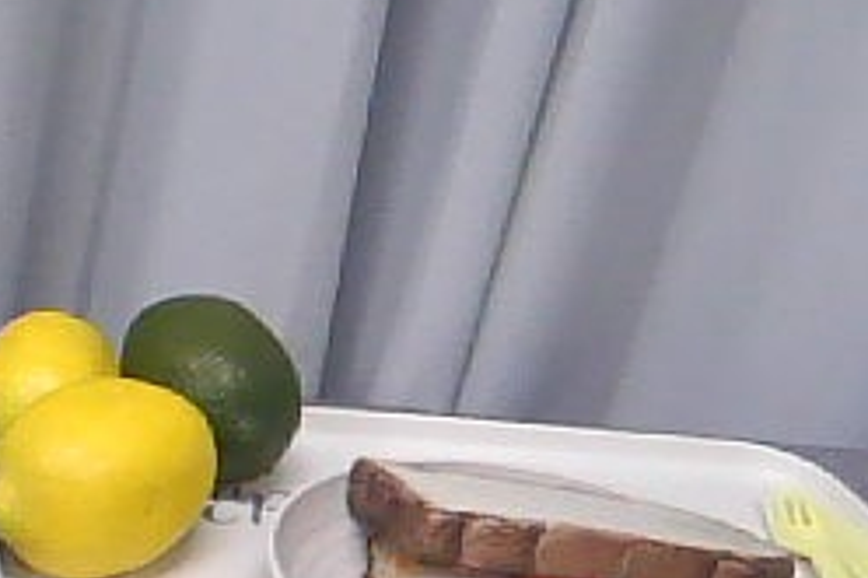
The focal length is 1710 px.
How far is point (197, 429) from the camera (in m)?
0.58
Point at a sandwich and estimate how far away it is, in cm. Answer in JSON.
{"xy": [495, 565], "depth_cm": 52.9}
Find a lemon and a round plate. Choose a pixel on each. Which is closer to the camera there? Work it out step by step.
Lemon: pixel (106, 471), depth ≈ 54.6 cm
Round plate: pixel (316, 551), depth ≈ 61.3 cm
Comparison: 54.6 < 61.3
Answer: lemon
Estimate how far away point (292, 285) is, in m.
0.74
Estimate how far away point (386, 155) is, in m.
0.76
